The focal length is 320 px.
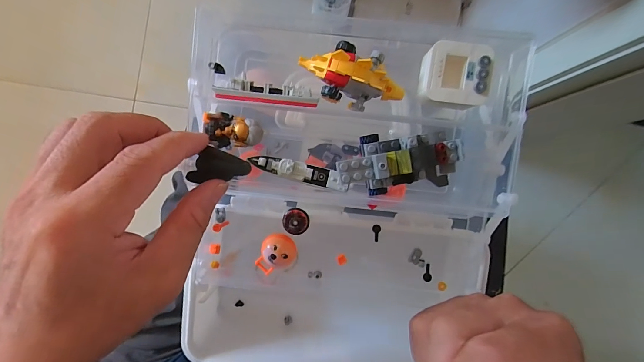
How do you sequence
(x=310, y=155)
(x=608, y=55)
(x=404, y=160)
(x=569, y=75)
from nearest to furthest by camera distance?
(x=404, y=160)
(x=310, y=155)
(x=608, y=55)
(x=569, y=75)

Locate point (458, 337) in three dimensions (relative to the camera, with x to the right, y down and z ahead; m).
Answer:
(0.078, 0.089, 0.182)

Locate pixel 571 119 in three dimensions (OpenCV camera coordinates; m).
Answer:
(0.628, -0.155, 0.800)

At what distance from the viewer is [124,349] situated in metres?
0.357

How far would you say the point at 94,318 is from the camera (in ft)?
0.507

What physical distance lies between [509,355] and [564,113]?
87.1cm

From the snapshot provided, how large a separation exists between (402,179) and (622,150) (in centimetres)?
90.1

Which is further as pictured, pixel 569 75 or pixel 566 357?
pixel 569 75

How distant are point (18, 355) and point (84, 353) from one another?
2.6 centimetres

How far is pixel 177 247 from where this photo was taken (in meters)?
0.181

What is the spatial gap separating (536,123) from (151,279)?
1.010m

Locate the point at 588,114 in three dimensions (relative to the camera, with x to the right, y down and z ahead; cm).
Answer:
(64.4, -16.0, 76.7)

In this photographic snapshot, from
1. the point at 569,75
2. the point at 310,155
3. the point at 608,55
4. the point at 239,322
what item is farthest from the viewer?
the point at 569,75

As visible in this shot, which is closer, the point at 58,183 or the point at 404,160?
the point at 58,183

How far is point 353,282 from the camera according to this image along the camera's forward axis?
362 millimetres

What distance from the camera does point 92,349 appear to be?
161mm

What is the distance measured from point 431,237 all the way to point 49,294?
0.933 ft

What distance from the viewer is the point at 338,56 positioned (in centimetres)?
19.9

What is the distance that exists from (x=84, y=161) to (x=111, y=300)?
72mm

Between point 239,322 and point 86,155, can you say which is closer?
point 86,155

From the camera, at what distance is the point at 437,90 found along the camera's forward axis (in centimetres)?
21.3

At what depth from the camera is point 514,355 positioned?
0.541 feet

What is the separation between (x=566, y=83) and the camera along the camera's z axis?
0.484 meters
